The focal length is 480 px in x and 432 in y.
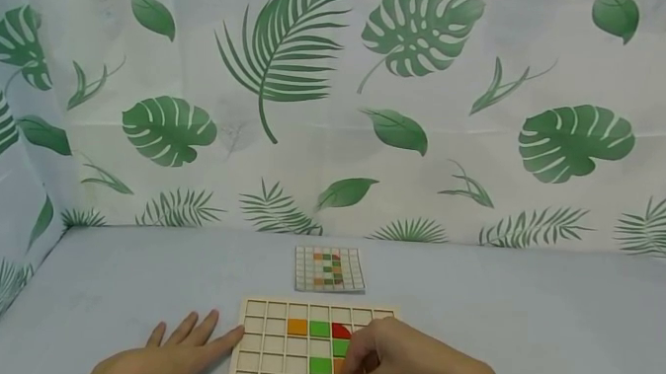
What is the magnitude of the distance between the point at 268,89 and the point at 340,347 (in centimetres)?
39.8

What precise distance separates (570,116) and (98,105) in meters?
0.67

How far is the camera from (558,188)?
0.79 metres

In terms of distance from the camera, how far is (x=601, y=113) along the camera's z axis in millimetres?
702

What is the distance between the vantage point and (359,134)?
71.8 centimetres

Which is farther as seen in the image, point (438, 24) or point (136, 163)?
point (136, 163)

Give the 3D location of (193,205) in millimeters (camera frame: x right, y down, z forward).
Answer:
(-242, 38, 815)

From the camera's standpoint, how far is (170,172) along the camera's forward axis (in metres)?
0.77

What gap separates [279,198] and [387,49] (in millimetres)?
339

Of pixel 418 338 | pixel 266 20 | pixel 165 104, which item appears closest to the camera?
pixel 418 338

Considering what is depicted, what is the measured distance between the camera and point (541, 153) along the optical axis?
0.74 meters

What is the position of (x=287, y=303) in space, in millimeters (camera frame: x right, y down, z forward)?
(-67, 183, 710)

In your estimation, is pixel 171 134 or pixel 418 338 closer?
pixel 418 338

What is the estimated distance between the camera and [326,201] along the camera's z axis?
81.5 cm

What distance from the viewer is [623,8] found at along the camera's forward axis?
609mm

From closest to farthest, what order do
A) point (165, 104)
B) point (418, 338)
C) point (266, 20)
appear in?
point (418, 338)
point (266, 20)
point (165, 104)

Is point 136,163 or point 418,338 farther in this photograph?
point 136,163

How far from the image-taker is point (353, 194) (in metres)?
0.80

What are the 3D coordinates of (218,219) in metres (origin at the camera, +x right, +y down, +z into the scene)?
(-0.203, 0.065, 0.844)

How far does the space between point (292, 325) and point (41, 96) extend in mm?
486

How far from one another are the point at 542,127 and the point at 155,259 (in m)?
0.62

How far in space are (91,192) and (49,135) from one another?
171mm

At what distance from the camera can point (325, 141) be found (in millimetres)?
734
